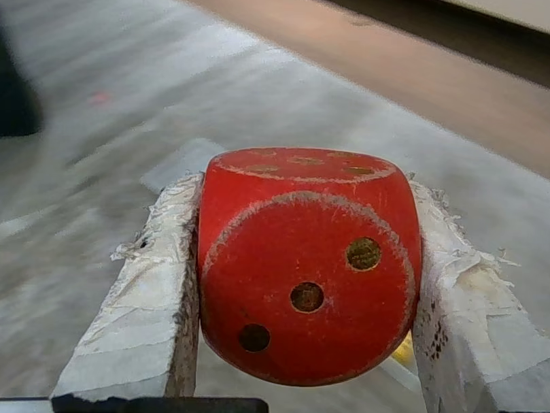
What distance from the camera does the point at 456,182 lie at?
3.186ft

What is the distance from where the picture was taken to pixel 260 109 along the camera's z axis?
1.18m

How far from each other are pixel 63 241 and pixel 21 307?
160 millimetres

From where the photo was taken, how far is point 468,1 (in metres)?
1.24

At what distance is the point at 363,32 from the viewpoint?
1407 millimetres

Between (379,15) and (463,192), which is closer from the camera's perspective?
(463,192)

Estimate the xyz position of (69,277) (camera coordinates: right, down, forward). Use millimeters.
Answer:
(-416, 145, 863)

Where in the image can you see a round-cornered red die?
(305, 265)

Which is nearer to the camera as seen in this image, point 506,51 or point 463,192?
point 463,192

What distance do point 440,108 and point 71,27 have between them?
128.7 centimetres

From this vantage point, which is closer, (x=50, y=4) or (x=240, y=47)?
(x=240, y=47)

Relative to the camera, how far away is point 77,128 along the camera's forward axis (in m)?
1.17

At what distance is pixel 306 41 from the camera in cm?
139.5

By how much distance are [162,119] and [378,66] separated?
2.085 feet

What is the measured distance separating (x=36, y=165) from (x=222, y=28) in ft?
2.50

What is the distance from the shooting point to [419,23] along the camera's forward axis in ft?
4.63

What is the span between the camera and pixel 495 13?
120.7 centimetres

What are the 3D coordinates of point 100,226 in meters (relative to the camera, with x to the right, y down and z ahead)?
(-0.382, 0.044, 0.942)
